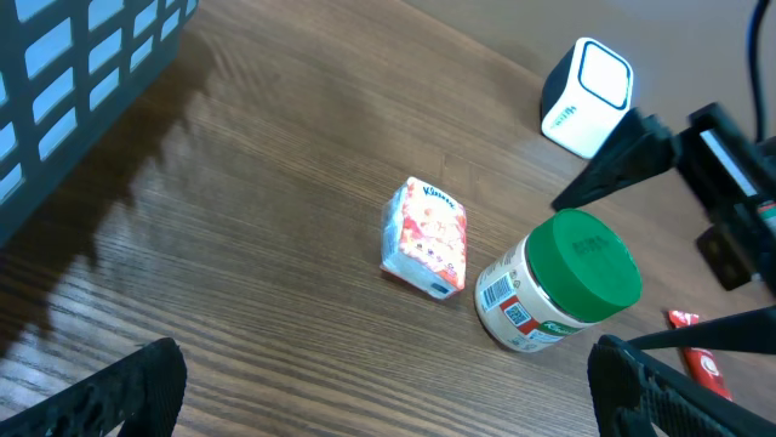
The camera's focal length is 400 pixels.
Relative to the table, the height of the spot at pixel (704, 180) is 13.7 centimeters.
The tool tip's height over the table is 12.5 centimeters.
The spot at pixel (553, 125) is 1.7 centimeters above the table.
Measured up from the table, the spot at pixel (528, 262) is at 6.5 centimeters.
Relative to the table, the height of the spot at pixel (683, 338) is 9.8 centimeters.
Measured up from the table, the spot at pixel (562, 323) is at 5.7 centimeters.
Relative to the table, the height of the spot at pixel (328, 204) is 0.0 centimeters.
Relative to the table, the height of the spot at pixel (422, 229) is 3.3 centimeters.
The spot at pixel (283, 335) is 0.0 centimeters above the table.
